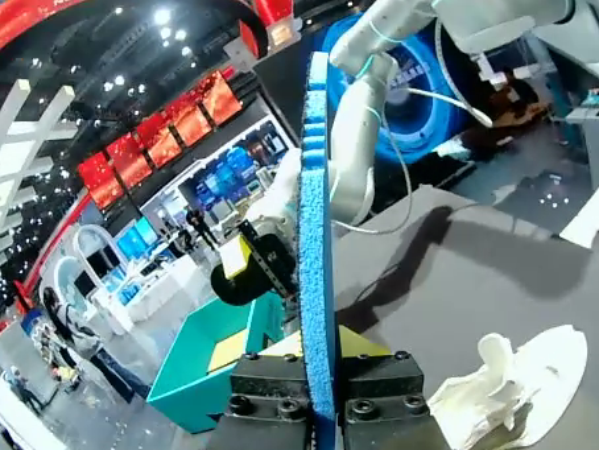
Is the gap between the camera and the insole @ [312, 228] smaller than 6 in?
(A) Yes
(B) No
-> A
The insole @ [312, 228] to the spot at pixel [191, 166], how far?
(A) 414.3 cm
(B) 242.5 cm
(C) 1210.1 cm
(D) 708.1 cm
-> D
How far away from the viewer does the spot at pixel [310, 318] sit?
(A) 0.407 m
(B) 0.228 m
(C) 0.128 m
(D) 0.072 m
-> D
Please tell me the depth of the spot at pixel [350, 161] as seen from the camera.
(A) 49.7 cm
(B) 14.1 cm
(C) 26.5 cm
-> A
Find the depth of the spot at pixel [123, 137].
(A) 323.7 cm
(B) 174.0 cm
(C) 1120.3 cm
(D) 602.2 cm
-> D
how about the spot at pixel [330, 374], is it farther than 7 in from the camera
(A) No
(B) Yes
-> A
